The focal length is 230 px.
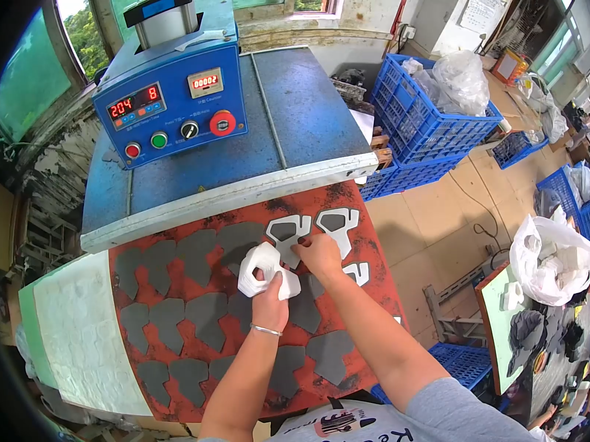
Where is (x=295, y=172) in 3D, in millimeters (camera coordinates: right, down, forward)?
(0, -89, 414)

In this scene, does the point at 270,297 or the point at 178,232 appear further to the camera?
the point at 178,232

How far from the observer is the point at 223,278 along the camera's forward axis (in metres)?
0.469

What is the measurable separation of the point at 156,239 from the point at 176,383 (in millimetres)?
348

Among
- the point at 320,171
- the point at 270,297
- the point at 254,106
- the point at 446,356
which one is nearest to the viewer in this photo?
the point at 270,297

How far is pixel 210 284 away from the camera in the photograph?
0.463 metres

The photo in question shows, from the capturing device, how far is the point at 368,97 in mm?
1122

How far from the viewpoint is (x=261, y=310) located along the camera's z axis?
36.8cm

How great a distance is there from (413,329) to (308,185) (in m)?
1.298

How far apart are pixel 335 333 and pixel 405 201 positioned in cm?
129.4

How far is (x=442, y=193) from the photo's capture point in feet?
4.793

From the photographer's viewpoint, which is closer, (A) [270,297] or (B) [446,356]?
(A) [270,297]

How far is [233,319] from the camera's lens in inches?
17.20

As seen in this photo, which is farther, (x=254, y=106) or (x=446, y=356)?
(x=446, y=356)

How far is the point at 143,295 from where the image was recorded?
0.437 metres

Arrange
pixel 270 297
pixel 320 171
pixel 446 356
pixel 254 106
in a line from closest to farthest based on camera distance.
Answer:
1. pixel 270 297
2. pixel 320 171
3. pixel 254 106
4. pixel 446 356

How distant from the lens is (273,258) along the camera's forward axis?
452mm

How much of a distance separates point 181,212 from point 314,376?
0.426m

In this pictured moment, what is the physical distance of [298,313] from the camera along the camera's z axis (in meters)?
0.455

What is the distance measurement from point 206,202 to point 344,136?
1.014 ft

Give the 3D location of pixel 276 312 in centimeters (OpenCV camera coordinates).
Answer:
(-3.5, 16.1, 37.8)

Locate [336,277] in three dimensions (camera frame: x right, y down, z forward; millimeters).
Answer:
(68, 96, 366)

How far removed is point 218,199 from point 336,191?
29.2cm
